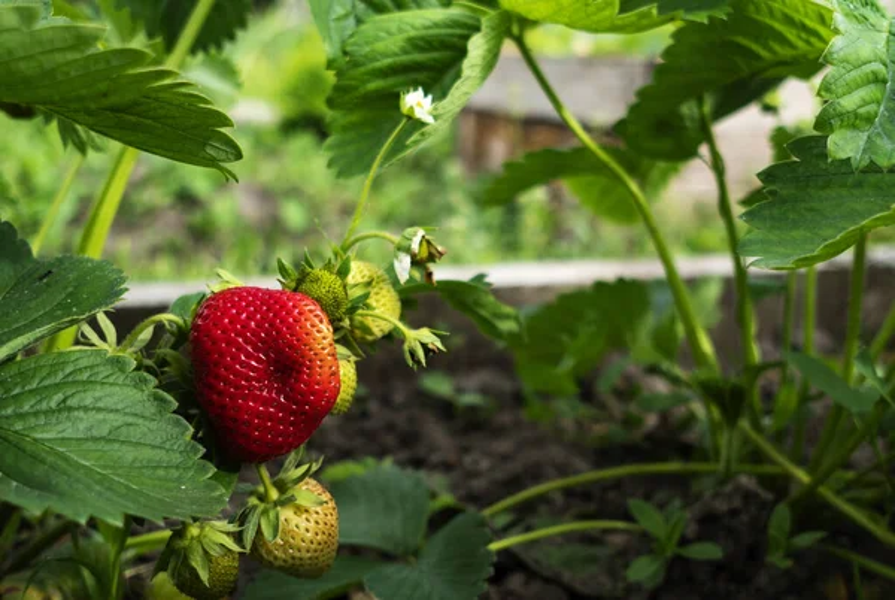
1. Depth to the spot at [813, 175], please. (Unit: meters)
About 0.359 m.
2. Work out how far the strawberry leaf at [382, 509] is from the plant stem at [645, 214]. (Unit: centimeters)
Approximately 11.9 cm.
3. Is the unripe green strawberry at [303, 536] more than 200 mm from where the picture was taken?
Yep
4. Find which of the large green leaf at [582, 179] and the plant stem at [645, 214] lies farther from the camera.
The large green leaf is farther.
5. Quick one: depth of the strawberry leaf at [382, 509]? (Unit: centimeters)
It's 43.6 cm away.
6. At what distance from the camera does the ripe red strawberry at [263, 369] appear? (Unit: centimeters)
Looks like 33.8 cm.
